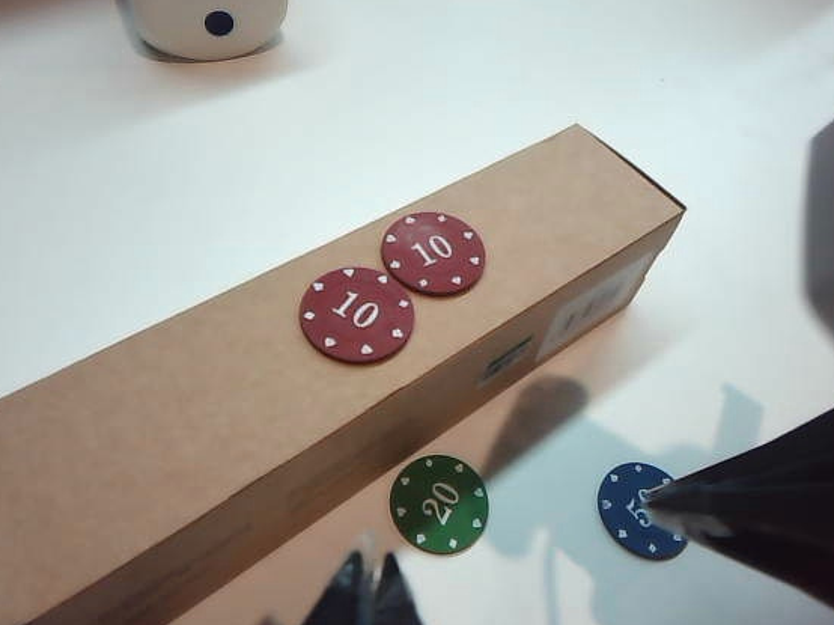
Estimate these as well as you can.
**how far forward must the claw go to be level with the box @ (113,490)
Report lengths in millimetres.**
75mm

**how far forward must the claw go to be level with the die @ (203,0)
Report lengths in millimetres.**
332mm

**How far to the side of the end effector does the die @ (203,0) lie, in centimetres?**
left 11.7cm

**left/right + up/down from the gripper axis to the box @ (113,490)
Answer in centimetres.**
left 7.9cm, then down 5.5cm

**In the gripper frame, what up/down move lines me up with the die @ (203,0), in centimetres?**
up 4.5cm

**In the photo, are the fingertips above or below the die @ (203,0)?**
below

